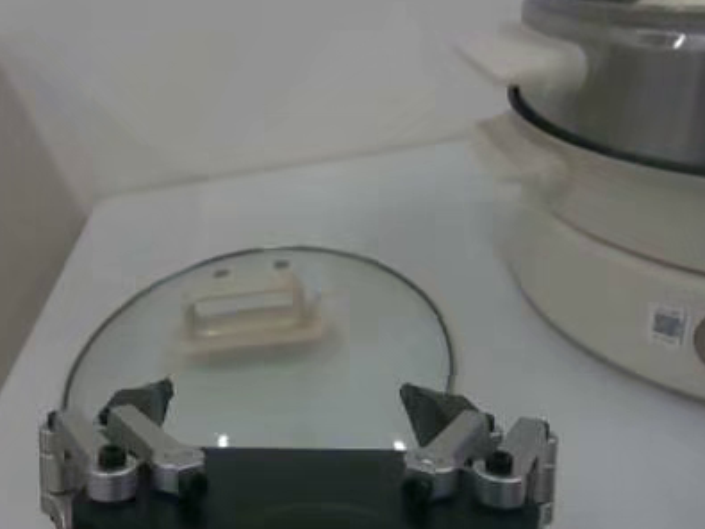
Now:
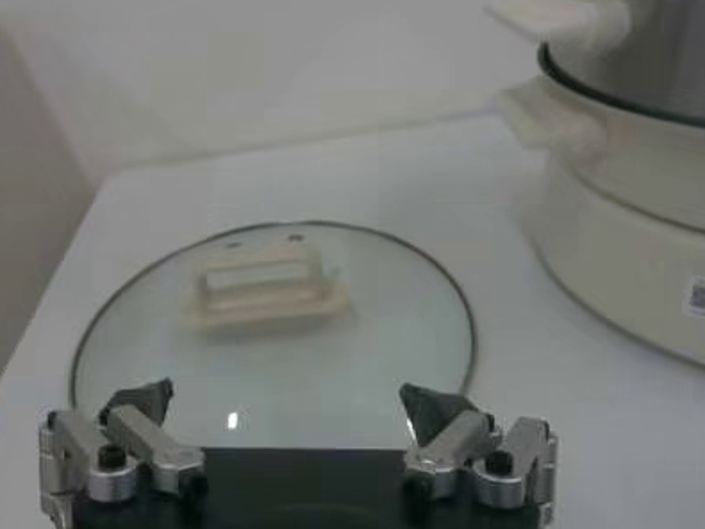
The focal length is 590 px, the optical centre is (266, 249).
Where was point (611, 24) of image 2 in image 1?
[568, 70]
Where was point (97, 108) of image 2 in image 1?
[88, 136]
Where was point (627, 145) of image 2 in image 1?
[590, 181]
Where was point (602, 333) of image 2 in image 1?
[575, 357]
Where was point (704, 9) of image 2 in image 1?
[655, 60]
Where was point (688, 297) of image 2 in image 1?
[650, 324]
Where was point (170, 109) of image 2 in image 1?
[160, 137]
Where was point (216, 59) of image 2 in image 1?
[205, 89]
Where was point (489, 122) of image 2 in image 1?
[470, 147]
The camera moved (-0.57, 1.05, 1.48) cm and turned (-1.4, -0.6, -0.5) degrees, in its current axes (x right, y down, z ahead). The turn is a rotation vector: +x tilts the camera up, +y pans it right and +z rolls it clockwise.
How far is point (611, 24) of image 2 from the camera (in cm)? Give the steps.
Match in image 1: (568, 70)
Lens distortion: small
Without the rotation = (568, 70) rotated by (1.4, 0.6, 0.5) degrees = (580, 56)
Disparity in y = 56 - 24 = 32 px
Pixels from centre = 56 - 249 = -193 px
Depth = (focal length * move down - pixels from centre * move ahead) / disparity = (590 * 1.05 - (-193) * 1.48) / 32 = (619.5 - (-285.64)) / 32 = 905.14 / 32 = 28.3 cm
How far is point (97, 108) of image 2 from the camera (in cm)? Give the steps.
Match in image 1: (88, 136)
Lens distortion: small
Without the rotation = (88, 136) rotated by (1.4, 0.6, 0.5) degrees = (95, 120)
Disparity in y = 120 - 108 = 12 px
Pixels from centre = 120 - 249 = -129 px
Depth = (focal length * move down - pixels from centre * move ahead) / disparity = (590 * 1.05 - (-129) * 1.48) / 12 = (619.5 - (-190.92)) / 12 = 810.42 / 12 = 67.5 cm
